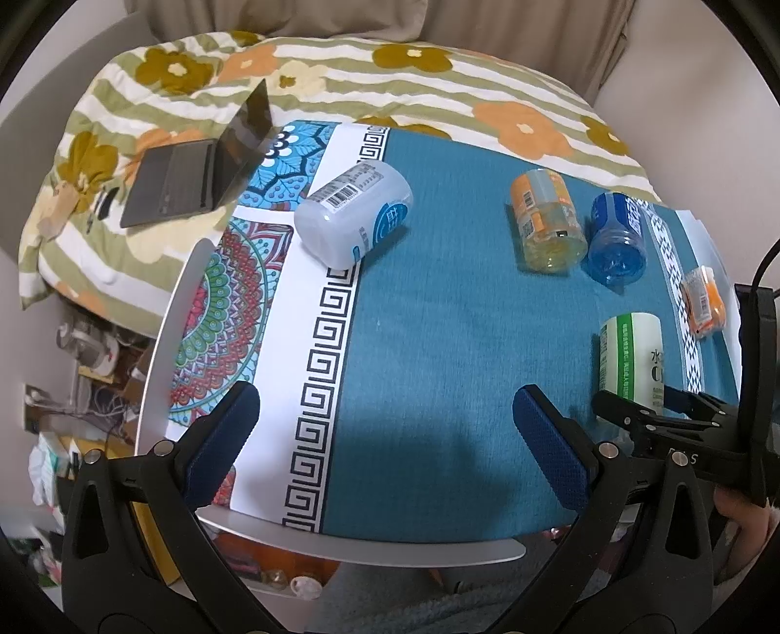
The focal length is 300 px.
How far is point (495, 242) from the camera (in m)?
0.26
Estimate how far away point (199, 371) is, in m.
0.18
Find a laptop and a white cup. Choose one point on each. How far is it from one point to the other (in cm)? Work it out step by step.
Laptop: pixel (199, 170), depth ≈ 52.6 cm
White cup: pixel (353, 215), depth ≈ 19.0 cm
Difference in the image plane ≈ 45.8 cm
Depth difference = 52.6 - 19.0 = 33.6 cm
Distance = √(difference in the image plane² + depth difference²) = √(45.8² + 33.6²) = 56.8 cm
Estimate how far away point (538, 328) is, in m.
0.23
